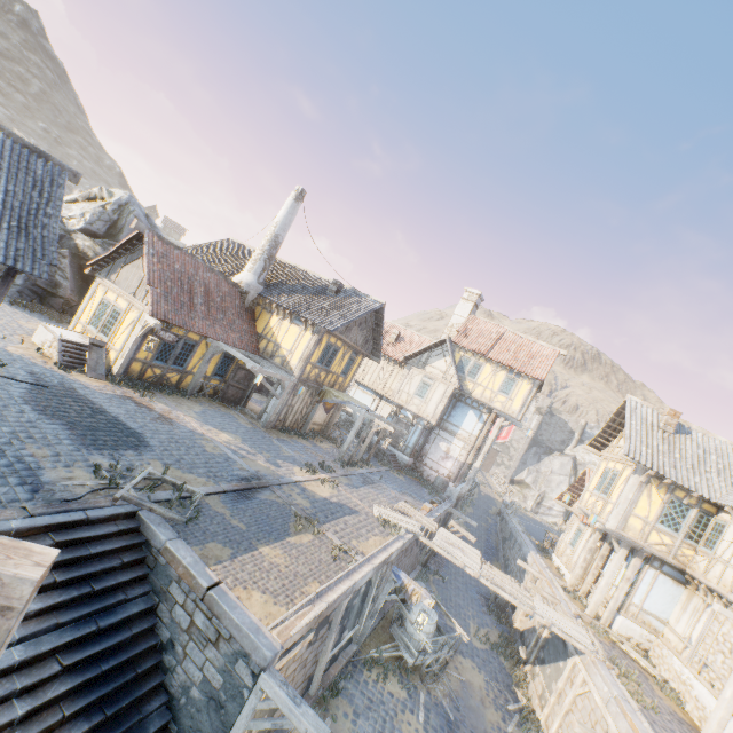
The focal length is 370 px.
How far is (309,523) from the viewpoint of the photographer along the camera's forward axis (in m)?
11.3

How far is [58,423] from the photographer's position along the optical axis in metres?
9.43

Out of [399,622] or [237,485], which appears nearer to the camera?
[237,485]

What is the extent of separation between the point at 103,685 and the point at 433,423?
863 inches

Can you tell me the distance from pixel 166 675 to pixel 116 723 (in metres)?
0.94

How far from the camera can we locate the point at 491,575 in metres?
14.3

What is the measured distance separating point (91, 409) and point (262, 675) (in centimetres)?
905

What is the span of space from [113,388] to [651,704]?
20.3 metres

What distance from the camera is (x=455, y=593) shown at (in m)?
19.7

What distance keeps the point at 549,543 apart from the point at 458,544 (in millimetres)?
14924

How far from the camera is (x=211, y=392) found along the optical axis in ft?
61.0

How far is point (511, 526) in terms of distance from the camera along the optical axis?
28.0 meters

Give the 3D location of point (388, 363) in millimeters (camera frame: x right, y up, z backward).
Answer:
(1825, 234, -29953)

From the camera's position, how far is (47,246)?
10.3 m

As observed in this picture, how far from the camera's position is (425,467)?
26422 mm

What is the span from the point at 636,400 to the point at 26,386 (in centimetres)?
2390

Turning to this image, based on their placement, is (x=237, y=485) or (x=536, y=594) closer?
(x=237, y=485)

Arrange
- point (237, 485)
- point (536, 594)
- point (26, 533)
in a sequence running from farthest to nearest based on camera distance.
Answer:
point (536, 594)
point (237, 485)
point (26, 533)

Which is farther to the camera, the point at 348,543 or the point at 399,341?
the point at 399,341

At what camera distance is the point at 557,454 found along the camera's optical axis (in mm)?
56969

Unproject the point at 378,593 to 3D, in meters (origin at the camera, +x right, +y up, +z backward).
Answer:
(0.43, -8.20, -13.22)

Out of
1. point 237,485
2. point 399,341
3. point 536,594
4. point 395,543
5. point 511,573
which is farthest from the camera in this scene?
point 399,341

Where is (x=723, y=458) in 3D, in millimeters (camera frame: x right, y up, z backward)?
(15727, -4064, -16156)
